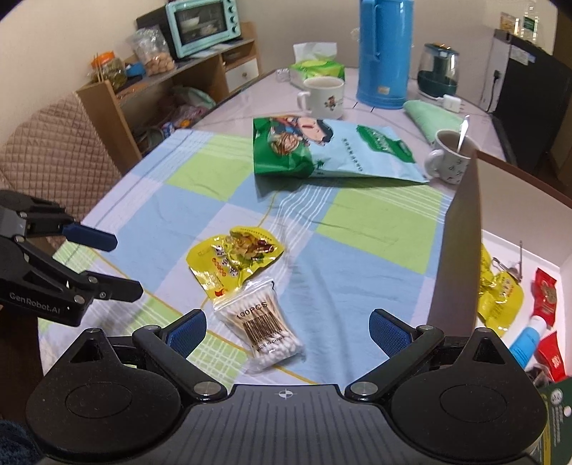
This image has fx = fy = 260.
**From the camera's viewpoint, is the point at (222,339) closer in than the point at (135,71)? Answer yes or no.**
yes

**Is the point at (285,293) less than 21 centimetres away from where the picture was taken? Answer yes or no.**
no

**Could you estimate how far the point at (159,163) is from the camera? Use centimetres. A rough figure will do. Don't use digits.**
forty-eight centimetres

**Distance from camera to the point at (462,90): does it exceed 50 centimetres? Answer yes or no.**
yes

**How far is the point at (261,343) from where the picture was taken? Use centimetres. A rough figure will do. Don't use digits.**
twenty-three centimetres

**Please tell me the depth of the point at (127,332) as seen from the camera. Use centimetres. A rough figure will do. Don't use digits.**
twenty-seven centimetres

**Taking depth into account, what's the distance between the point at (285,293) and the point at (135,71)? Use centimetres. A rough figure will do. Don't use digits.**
one hundred twenty-five centimetres

